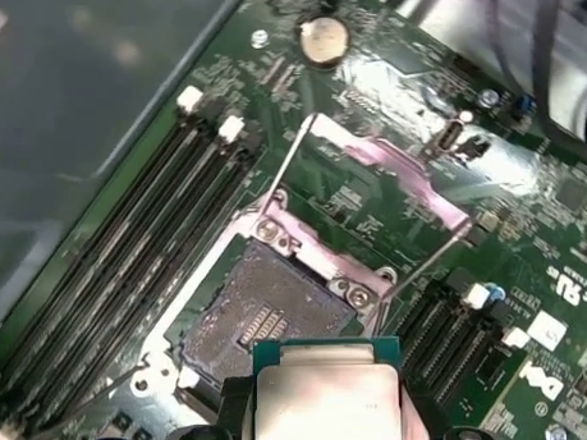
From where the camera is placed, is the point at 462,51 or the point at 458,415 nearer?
the point at 458,415

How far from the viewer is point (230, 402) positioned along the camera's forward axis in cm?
13.4

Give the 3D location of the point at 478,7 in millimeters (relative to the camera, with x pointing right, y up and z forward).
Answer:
(86, 98, 228)

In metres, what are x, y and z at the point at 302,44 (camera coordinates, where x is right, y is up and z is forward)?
(0.004, 0.074, 0.209)

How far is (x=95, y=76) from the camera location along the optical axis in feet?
0.529

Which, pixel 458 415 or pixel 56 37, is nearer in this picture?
pixel 56 37

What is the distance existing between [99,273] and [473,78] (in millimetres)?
175

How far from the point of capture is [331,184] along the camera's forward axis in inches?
8.37

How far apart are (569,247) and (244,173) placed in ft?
0.455

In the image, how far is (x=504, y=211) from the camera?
8.27 inches

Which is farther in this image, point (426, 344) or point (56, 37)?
point (426, 344)

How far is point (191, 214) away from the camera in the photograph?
212 mm

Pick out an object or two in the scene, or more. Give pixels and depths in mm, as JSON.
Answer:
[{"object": "cover", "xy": [400, 168], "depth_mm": 212}, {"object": "thin metal lever", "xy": [285, 164], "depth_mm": 212}, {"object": "cpu", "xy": [319, 418], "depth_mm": 152}]

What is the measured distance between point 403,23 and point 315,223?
9.4 centimetres

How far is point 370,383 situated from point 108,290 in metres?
0.118

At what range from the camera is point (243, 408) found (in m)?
0.131

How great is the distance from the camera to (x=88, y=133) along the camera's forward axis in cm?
18.1

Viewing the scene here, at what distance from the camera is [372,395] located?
15.3 cm
